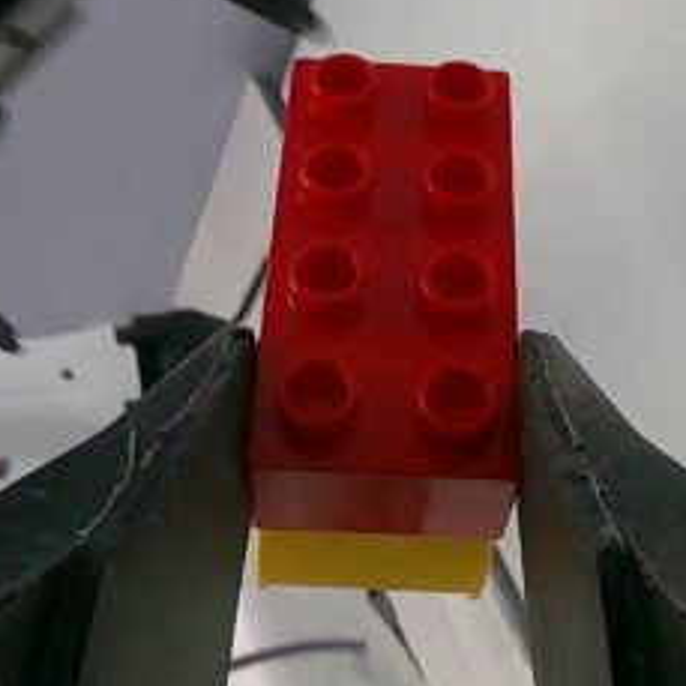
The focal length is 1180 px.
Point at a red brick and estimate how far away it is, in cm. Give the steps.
Pixel: (390, 289)
Opposite edges: (268, 290), (517, 300)
Size in the image = √((517 − 268)² + (300 − 290)²) = 249 px
True size ≈ 3.0 cm
Depth = focal length × true size ÷ size in the image = 1180 × 3.0 ÷ 249 = 14.2 cm
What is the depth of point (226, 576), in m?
0.122
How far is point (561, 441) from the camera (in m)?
0.104
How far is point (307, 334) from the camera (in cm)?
13.9
